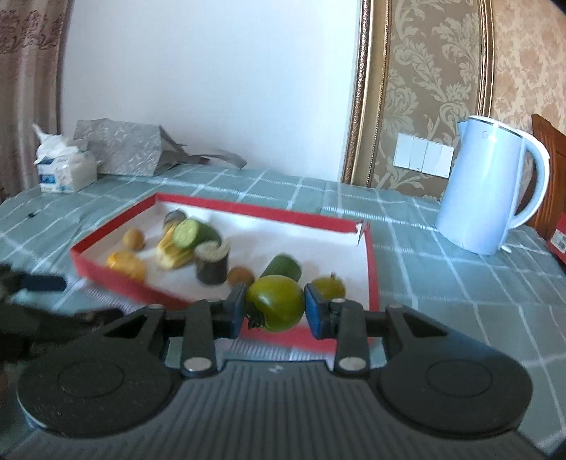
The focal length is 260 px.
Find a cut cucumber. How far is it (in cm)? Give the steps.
Position in the image: (191, 232)
Opposite edges: (193, 218), (197, 244)
Apparent size = √((197 - 193)² + (244 - 218)²) = 26 px
Real size ≈ 2.7 cm
Depth = focal length × real size / apparent size = 260 × 2.7 / 26 = 27.0 cm
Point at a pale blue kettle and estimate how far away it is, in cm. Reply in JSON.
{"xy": [476, 216], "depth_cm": 35.8}
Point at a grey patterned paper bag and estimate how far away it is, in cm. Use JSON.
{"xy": [126, 149], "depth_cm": 52.6}
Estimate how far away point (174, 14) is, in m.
0.639
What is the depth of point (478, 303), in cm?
25.0
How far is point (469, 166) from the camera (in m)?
0.361
